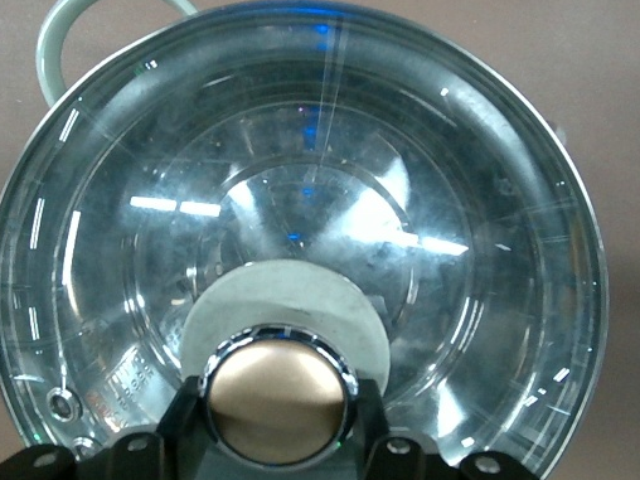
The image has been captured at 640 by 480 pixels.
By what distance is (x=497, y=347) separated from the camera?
20.6 cm

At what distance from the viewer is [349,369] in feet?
0.441

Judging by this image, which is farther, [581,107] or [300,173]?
[581,107]

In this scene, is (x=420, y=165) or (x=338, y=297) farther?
(x=420, y=165)

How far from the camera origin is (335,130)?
198mm

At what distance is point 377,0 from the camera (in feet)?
0.969

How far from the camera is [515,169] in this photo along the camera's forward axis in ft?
0.609

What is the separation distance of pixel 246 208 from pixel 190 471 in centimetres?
10.8

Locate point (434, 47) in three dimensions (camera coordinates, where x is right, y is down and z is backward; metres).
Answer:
(0.040, -0.068, -0.172)

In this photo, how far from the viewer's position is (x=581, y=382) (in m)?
0.188

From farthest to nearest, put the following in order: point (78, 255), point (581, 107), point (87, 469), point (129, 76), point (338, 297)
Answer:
point (581, 107)
point (78, 255)
point (129, 76)
point (338, 297)
point (87, 469)

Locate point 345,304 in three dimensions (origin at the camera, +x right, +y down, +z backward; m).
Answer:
(0.008, 0.020, -0.152)

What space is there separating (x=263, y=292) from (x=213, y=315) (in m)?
0.017

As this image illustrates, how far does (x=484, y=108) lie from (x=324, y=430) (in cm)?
12.5

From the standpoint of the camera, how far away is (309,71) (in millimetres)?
183

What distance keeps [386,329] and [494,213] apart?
0.069 m

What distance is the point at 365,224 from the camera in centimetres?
20.9

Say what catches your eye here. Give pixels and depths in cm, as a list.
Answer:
- knob [279, 394]: 13.3 cm
- lid [296, 208]: 21.1 cm
